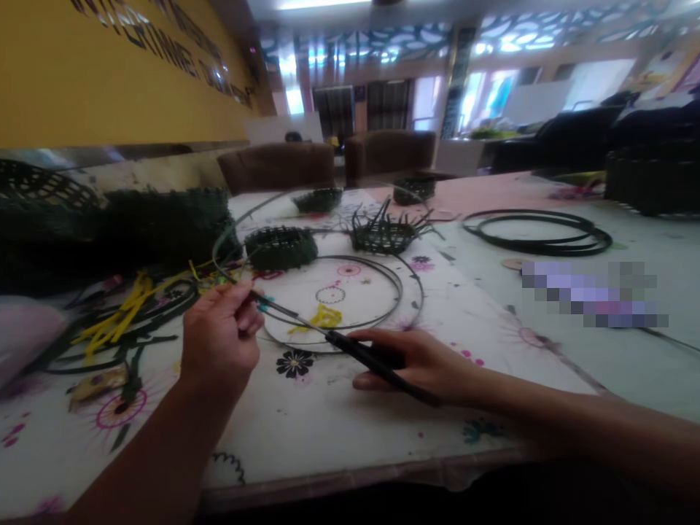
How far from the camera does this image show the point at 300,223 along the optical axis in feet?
2.580

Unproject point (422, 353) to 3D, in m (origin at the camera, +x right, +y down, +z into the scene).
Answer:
(0.066, 0.111, 0.210)

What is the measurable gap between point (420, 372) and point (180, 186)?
5.163 ft

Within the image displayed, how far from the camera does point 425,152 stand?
64.89 inches

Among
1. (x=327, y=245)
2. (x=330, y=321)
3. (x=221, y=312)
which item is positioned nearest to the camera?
(x=221, y=312)

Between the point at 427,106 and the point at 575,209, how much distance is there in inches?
203.10

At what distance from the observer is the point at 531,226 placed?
648 mm

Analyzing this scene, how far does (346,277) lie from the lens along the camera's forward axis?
47.6cm

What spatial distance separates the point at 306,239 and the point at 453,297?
1.084 feet

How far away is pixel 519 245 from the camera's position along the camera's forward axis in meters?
0.566

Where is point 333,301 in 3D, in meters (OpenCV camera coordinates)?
(-0.032, 0.093, 0.410)

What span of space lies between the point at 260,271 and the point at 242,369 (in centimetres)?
35.3

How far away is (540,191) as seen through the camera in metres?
0.900

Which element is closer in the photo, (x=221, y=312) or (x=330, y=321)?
(x=221, y=312)

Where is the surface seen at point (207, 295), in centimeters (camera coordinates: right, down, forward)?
(-15.1, 4.6, 22.9)

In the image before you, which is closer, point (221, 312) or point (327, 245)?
point (221, 312)

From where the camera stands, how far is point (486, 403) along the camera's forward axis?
0.621ft

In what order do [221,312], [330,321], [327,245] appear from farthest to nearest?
[327,245], [330,321], [221,312]

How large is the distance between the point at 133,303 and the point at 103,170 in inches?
30.02

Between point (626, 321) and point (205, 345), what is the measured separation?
1.848 ft

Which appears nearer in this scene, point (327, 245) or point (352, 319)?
point (352, 319)

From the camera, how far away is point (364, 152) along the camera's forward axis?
1562 mm

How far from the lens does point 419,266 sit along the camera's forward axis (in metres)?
0.492
